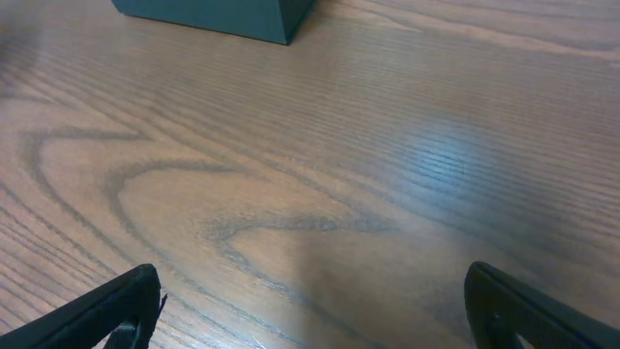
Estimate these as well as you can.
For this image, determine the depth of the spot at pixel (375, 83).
0.249 m, roughly.
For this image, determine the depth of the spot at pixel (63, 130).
0.262 m, roughly.
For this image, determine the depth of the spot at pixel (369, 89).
0.247 m, roughly.
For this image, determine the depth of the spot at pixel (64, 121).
0.267 m, roughly.
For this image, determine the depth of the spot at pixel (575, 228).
0.180 m, roughly.
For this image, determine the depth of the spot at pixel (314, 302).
0.176 m, roughly.
